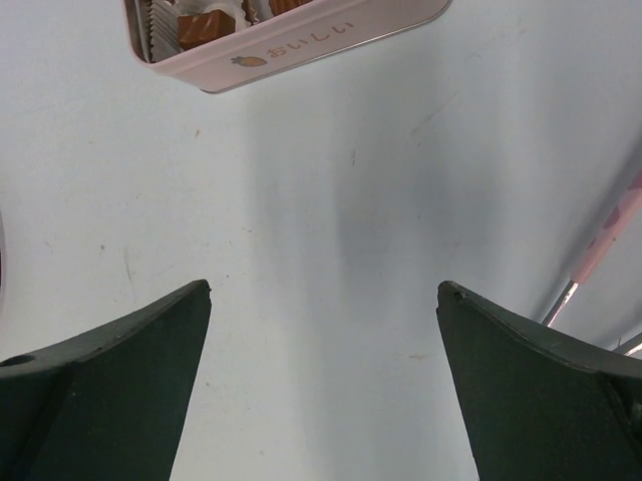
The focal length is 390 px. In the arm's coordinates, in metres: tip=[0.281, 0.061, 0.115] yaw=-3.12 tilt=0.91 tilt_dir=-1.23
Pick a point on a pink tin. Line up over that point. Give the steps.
Pink tin: pixel (319, 29)
Where the gripper would land: (385, 263)
Offset right in the image ≈ -0.025 m
Offset up in the image ≈ 0.128 m
Image right, in the arm's axes = (cos(yaw), sin(yaw)) = (cos(-3.12), sin(-3.12)) = (-1.000, -0.022)
Image up, in the arm's axes = (-sin(yaw), cos(yaw)) = (0.022, -1.000)
Move = offset right × image right + offset up × image up = -0.025 × (-1.000, -0.022) + 0.128 × (0.022, -1.000) = (0.028, -0.127) m
Goal = tip + move = (0.281, 0.061) + (0.028, -0.127) = (0.309, -0.066) m
Distance to move = √(0.028² + (-0.127)²) = 0.130 m
Already lined up (within 0.02 m)? 0.130 ≥ 0.02, so no
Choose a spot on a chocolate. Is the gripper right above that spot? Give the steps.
Chocolate: pixel (202, 29)
Where the gripper would land: (385, 263)
Offset right in the image ≈ -0.108 m
Offset up in the image ≈ 0.146 m
Image right, in the arm's axes = (cos(yaw), sin(yaw)) = (cos(-3.12), sin(-3.12)) = (-1.000, -0.022)
Image up, in the arm's axes = (-sin(yaw), cos(yaw)) = (0.022, -1.000)
Move = offset right × image right + offset up × image up = -0.108 × (-1.000, -0.022) + 0.146 × (0.022, -1.000) = (0.111, -0.144) m
Goal = tip + move = (0.281, 0.061) + (0.111, -0.144) = (0.392, -0.083) m
Distance to move = √(0.111² + (-0.144)²) = 0.182 m
Lined up (within 0.02 m)? 0.182 ≥ 0.02, so no
